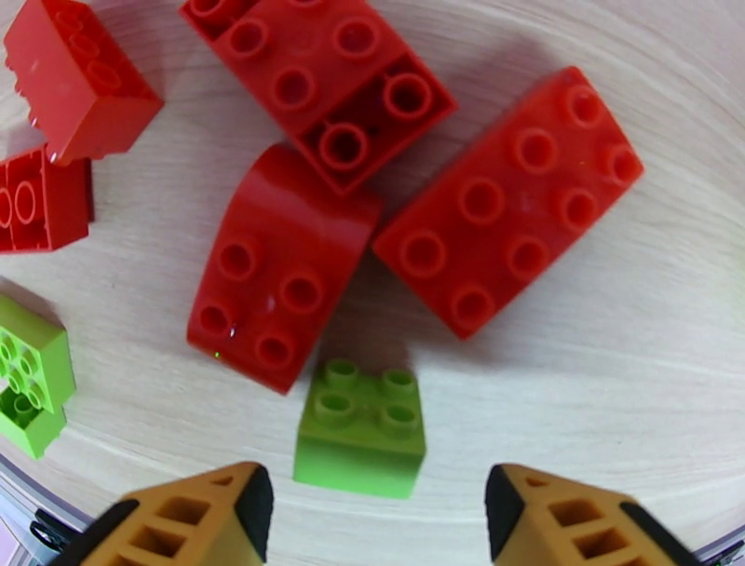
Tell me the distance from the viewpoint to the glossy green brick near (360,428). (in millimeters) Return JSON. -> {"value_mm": 91}
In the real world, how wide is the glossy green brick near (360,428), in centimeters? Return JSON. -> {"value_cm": 3.1}
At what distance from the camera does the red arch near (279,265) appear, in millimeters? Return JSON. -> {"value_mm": 84}
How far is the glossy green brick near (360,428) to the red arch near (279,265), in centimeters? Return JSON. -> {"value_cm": 4.3}
